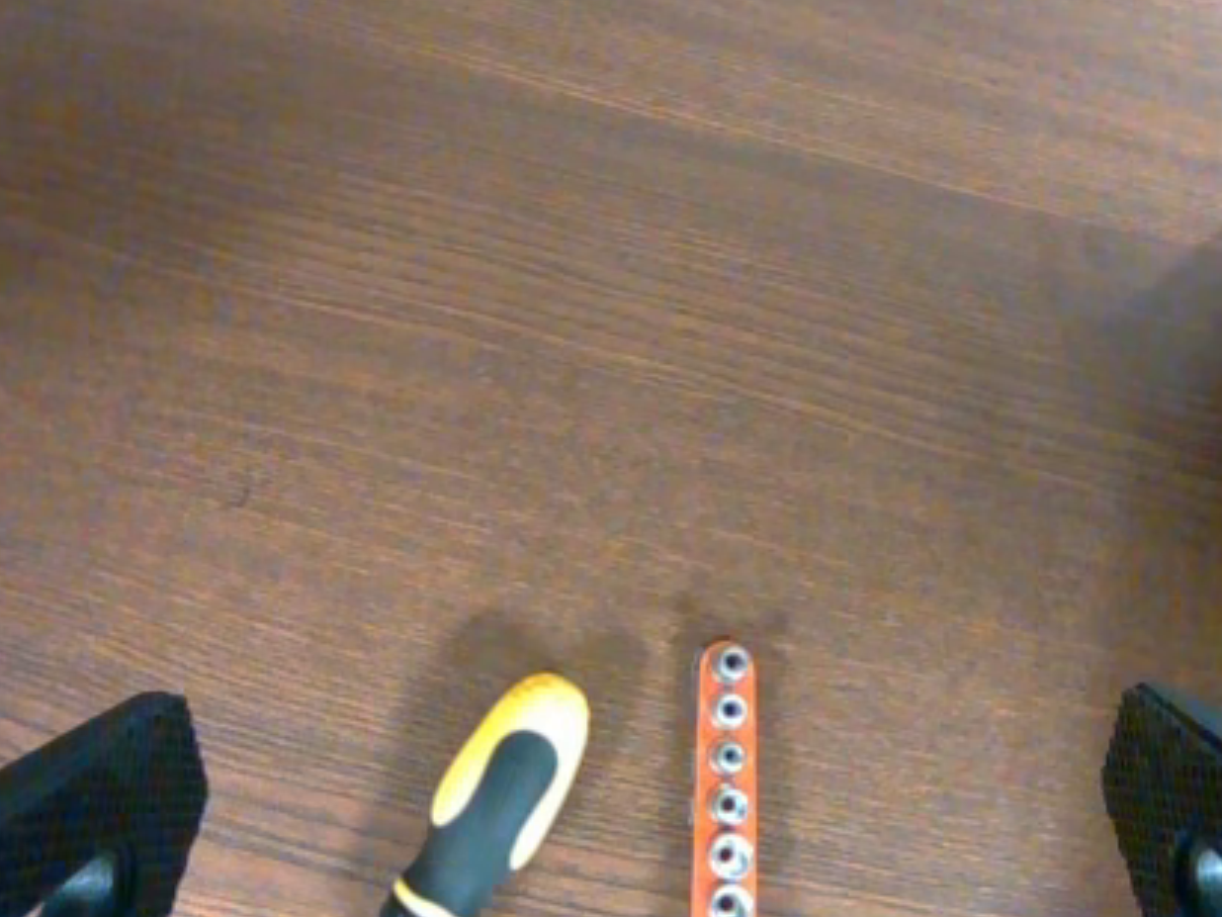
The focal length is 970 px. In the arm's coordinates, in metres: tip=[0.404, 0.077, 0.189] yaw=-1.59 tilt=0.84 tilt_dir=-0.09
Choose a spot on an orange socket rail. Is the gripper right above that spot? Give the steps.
Orange socket rail: pixel (728, 669)
Where the gripper would land: (609, 767)
Gap right in the picture ≈ 0.032 m
Gap up in the picture ≈ 0.027 m
Picture right, in the arm's axes = (cos(yaw), sin(yaw)) = (cos(-1.59), sin(-1.59)) = (-0.019, -1.000)
Picture up, in the arm's axes = (-sin(yaw), cos(yaw)) = (1.000, -0.019)
Move = gap right × picture right + gap up × picture up = 0.032 × (-0.019, -1.000) + 0.027 × (1.000, -0.019) = (0.026, -0.033) m
New position = tip + move = (0.404, 0.077) + (0.026, -0.033) = (0.430, 0.044) m
Distance to move = √(0.026² + (-0.033)²) = 0.042 m
Lined up (within 0.02 m)? 0.042 ≥ 0.02, so no
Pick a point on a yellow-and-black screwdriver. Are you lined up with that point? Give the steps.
Yellow-and-black screwdriver: pixel (502, 787)
Where the gripper would land: (609, 767)
Gap right in the picture ≈ -0.028 m
Gap up in the picture ≈ -0.006 m
Picture right, in the arm's axes = (cos(yaw), sin(yaw)) = (cos(-1.59), sin(-1.59)) = (-0.019, -1.000)
Picture up, in the arm's axes = (-sin(yaw), cos(yaw)) = (1.000, -0.019)
Move = gap right × picture right + gap up × picture up = -0.028 × (-0.019, -1.000) + (-0.006) × (1.000, -0.019) = (-0.005, 0.028) m
New position = tip + move = (0.404, 0.077) + (-0.005, 0.028) = (0.399, 0.105) m
Distance to move = √((-0.005)² + 0.028²) = 0.028 m
Lined up (within 0.02 m)? 0.028 ≥ 0.02, so no
